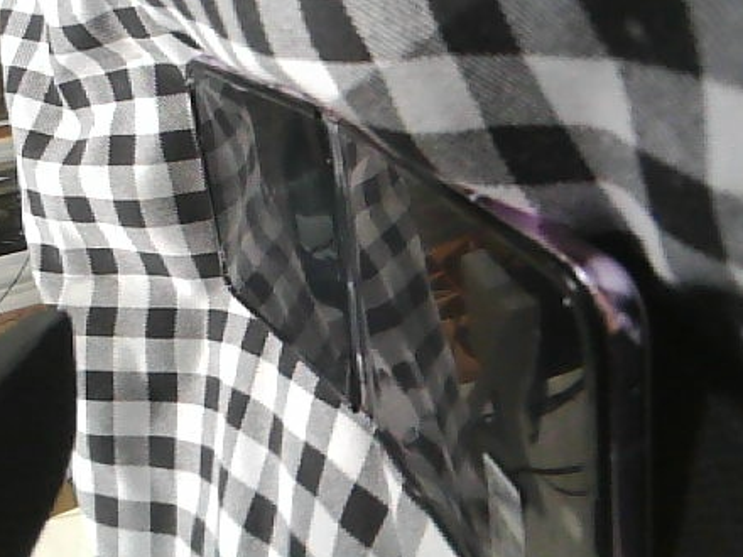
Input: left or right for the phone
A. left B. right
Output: B. right
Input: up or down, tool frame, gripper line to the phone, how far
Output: up 2 cm
